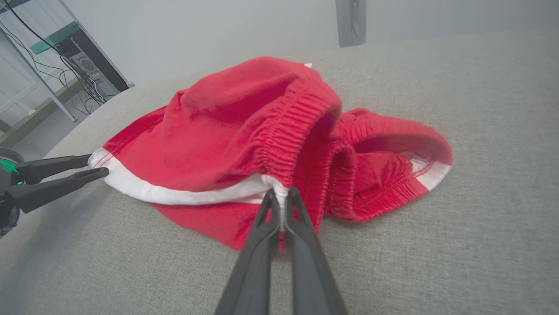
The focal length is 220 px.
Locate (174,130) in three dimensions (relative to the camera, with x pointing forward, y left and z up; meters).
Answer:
(0.206, 0.101, 0.043)

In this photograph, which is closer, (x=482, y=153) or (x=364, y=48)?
(x=482, y=153)

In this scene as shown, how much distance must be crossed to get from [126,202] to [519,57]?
406mm

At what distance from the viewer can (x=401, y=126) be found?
0.133m

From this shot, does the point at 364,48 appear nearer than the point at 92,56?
Yes

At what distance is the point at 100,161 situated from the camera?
0.257m

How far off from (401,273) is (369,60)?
0.798 feet

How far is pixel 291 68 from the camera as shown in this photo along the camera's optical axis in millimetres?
107

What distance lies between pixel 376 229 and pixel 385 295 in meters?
0.037

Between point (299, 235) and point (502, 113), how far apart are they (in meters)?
0.191

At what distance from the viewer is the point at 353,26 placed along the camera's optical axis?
1.734 feet

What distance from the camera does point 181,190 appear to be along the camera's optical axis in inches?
6.88

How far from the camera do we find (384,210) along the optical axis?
0.443ft

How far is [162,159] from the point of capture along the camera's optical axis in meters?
0.219

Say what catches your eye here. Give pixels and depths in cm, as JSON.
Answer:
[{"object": "waistband", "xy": [283, 131], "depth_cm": 9.6}]

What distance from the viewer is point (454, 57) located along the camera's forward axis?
0.213 metres

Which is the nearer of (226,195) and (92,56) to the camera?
(226,195)

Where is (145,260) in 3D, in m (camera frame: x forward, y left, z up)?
(0.176, 0.112, -0.070)
